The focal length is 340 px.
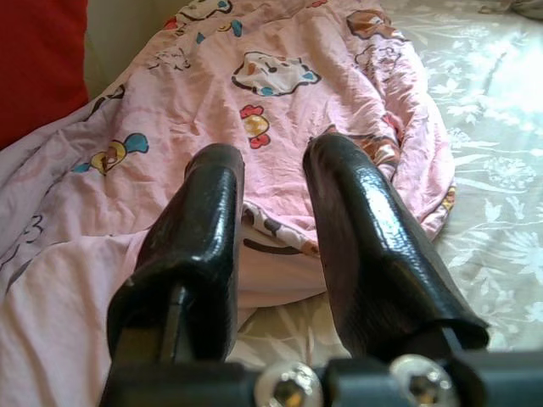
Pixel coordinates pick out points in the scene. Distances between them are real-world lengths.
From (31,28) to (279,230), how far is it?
18.85 inches

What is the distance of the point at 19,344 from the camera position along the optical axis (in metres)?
0.326

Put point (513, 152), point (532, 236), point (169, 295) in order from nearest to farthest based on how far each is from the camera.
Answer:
point (169, 295) → point (532, 236) → point (513, 152)

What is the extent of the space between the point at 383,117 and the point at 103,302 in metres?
0.539

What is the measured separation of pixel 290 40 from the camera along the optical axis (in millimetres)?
870

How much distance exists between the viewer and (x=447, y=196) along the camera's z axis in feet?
1.659

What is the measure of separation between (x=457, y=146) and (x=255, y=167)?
1.270ft

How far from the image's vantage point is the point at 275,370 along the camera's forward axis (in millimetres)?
55

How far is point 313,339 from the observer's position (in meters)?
0.404

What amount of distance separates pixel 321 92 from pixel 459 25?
58.9cm

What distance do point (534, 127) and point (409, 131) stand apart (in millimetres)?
295

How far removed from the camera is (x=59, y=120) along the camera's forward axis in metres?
0.647

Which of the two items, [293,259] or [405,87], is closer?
[293,259]

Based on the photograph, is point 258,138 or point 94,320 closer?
point 94,320

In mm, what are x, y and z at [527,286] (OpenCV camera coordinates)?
(345, 115, 450)

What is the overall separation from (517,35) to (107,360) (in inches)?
47.62

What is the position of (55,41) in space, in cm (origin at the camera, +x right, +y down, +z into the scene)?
(-34.8, -25.8, 55.5)

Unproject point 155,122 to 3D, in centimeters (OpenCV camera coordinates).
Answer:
(-21.0, -14.3, 63.1)

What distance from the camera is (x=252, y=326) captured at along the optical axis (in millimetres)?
415

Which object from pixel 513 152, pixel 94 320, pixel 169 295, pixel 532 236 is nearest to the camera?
pixel 169 295

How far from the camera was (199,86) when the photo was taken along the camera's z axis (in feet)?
2.353

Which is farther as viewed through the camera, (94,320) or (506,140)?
(506,140)

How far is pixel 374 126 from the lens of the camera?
2.026ft
